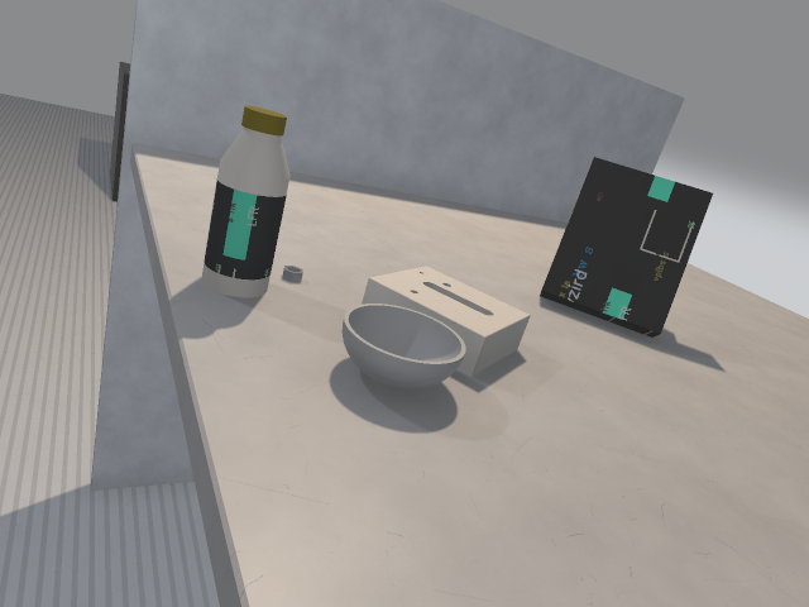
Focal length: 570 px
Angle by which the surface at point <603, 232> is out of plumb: 26 degrees
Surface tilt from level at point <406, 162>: 90 degrees
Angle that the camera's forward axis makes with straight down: 69 degrees
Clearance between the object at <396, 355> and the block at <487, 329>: 13mm
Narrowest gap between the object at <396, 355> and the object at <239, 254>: 90mm
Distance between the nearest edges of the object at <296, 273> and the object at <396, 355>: 111mm
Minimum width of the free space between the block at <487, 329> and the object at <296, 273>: 67mm
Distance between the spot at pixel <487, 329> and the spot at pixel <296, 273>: 174mm
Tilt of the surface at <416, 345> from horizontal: 50 degrees
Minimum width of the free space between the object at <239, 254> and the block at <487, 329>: 76mm
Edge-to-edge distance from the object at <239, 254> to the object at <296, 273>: 23mm
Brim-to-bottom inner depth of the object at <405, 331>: 31mm
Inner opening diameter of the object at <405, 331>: 77mm
